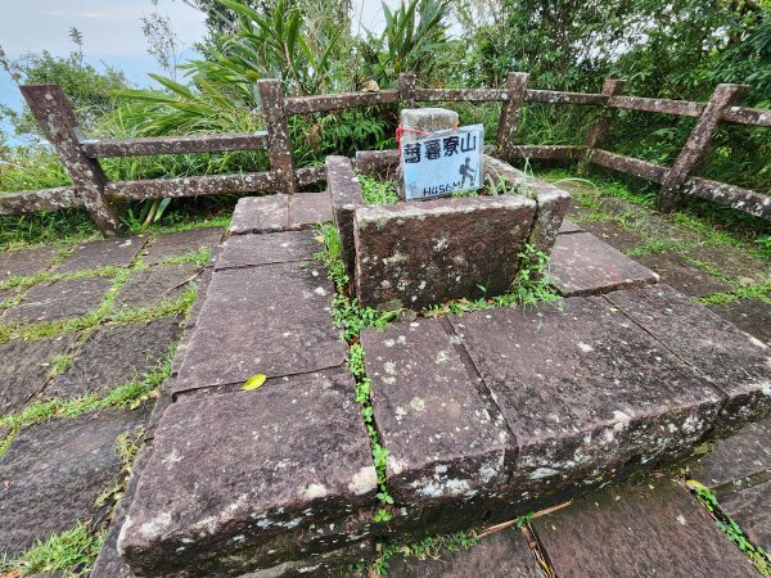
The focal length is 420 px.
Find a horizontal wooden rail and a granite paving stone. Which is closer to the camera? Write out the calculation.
Horizontal wooden rail: pixel (176, 144), depth ≈ 232.4 cm
Granite paving stone: pixel (586, 392), depth ≈ 108.0 cm
Compare the depths: 108.0 < 232.4
Closer: granite paving stone
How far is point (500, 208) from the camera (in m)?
1.22
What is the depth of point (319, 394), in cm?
107.0
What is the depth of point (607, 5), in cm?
328.7
